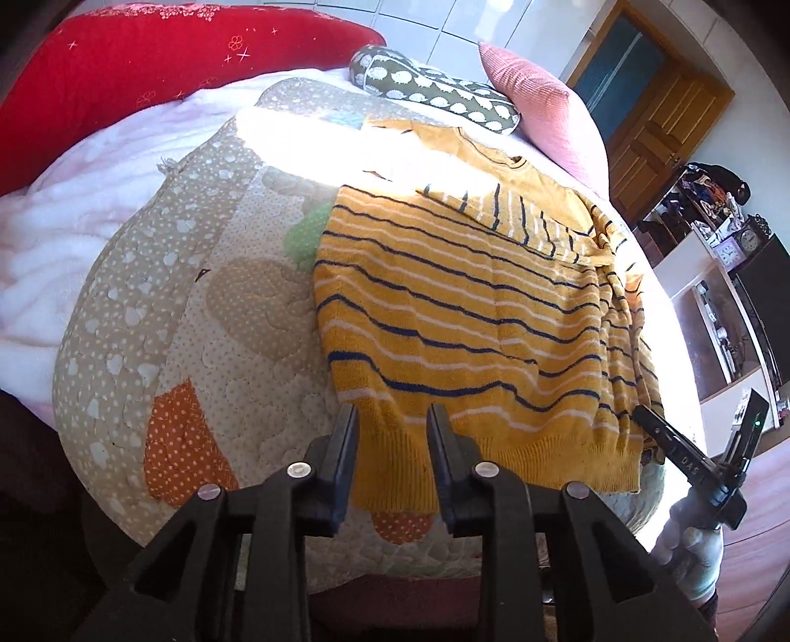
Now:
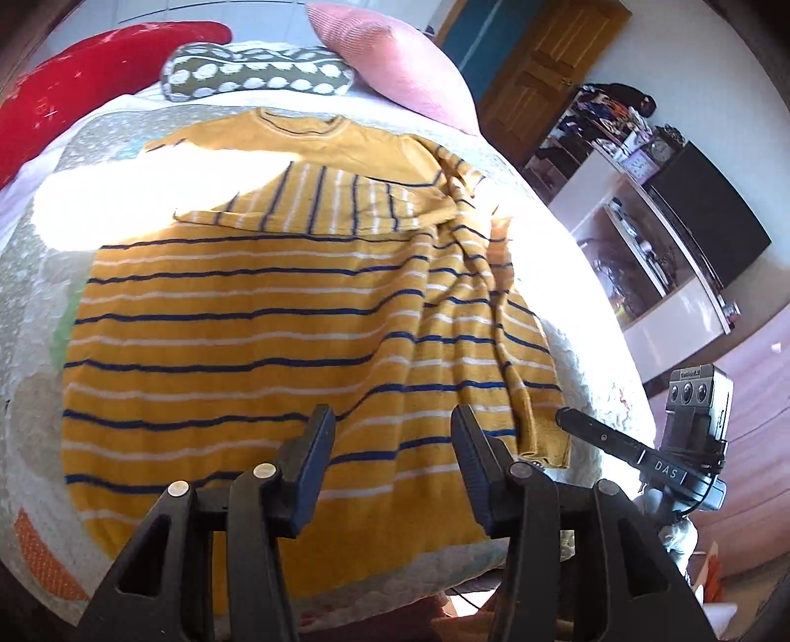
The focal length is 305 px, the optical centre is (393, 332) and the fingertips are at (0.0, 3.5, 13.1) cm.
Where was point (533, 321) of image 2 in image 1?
[650, 355]
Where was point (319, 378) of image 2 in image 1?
[543, 345]
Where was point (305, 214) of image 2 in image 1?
[521, 229]
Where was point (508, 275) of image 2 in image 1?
[640, 317]
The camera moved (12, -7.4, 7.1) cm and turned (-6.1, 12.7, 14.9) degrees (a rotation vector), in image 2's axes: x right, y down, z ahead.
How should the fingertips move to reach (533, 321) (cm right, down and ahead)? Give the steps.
Match in image 1: (650, 355)
Lens distortion: too large to triangulate
Estimated depth ~ 29.7 cm
Right of the camera ~ 14.8 cm
Down from the camera ~ -1.2 cm
Offset = (right, down, depth) - fingertips = (14.8, -1.2, 29.7) - (0.0, 3.5, 13.1) = (14.8, -4.7, 16.6) cm
Between the fingers? no
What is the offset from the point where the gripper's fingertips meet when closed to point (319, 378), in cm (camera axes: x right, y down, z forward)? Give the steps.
Match in image 1: (543, 345)
Lens distortion: too large to triangulate
Estimated depth ~ 19.6 cm
Right of the camera ~ -4.9 cm
Down from the camera ~ 3.0 cm
Offset = (right, down, depth) - fingertips = (-4.9, 3.0, 19.6) - (0.0, 3.5, 13.1) = (-4.9, -0.5, 6.5) cm
Between the fingers? no
